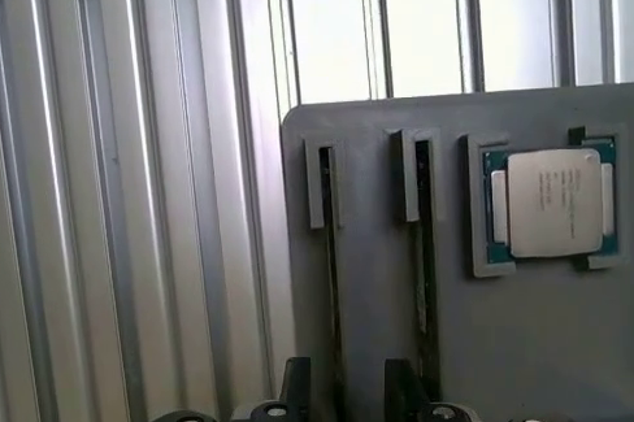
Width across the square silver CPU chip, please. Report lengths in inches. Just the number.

1.5

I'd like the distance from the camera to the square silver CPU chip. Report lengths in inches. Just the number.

7.9

